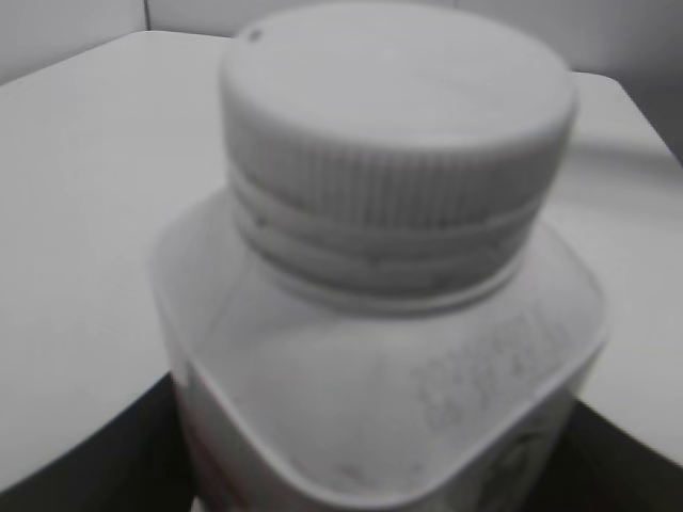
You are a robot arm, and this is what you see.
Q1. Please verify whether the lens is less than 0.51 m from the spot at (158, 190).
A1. Yes

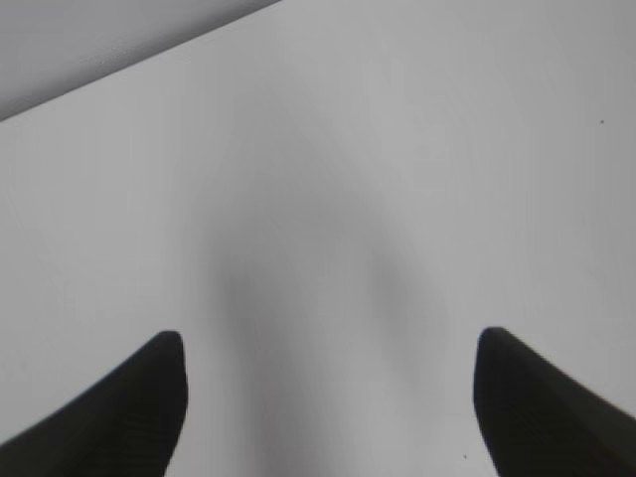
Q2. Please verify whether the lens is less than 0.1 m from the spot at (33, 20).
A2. No

